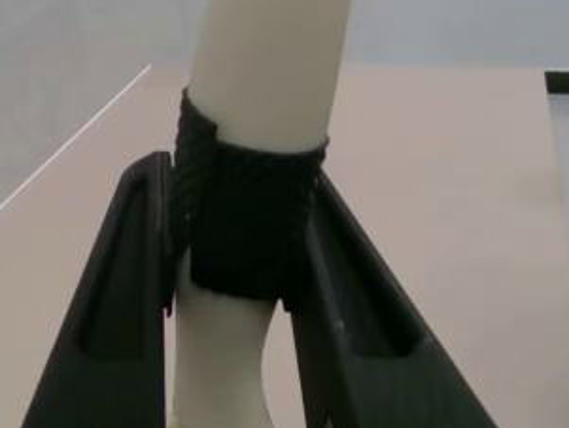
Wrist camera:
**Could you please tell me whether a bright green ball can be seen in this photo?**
No, there is no bright green ball in view.

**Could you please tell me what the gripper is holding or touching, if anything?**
The gripper is holding a smooth, cream-coloured, rod-like object where a black textured band is wrapped around it.

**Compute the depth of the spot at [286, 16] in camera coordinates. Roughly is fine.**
7 cm

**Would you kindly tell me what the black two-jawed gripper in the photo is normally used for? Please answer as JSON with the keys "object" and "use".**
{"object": "gripper", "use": "grasping and holding things"}

